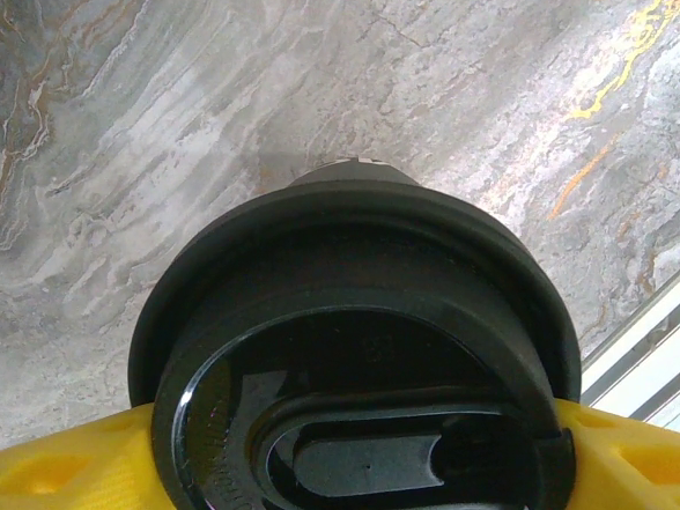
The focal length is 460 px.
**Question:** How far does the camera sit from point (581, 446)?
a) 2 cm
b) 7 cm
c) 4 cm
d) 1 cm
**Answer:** b

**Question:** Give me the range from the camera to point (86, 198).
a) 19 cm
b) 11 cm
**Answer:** a

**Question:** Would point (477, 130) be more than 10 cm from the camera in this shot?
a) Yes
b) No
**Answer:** a

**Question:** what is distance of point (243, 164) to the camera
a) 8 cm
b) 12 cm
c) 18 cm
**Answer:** c

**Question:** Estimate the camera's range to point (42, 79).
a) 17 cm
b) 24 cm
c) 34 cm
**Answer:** a

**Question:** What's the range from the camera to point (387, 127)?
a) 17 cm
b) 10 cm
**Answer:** a

